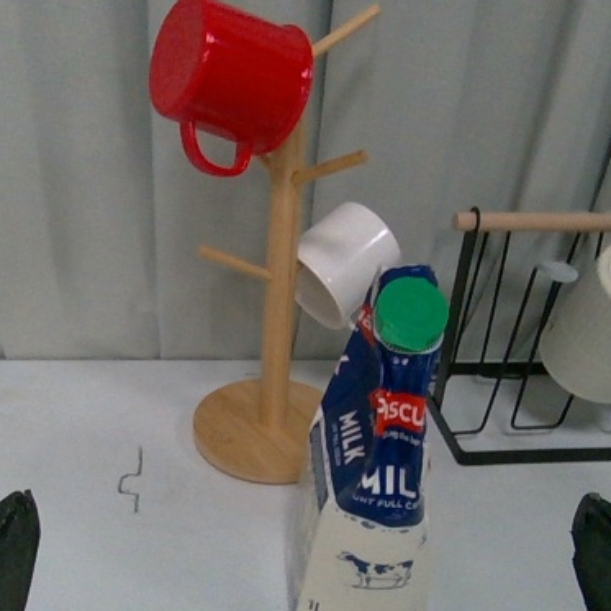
End effector frame, image vertical: up or down toward the cup @ (231, 72)?
Answer:
up
From where this photo was taken, how far away is the cup @ (231, 72) in millimetres?
Answer:
332 mm
How far is the cup @ (231, 72) laterally from where the fingertips are in millimetres?
Answer:
10 mm left
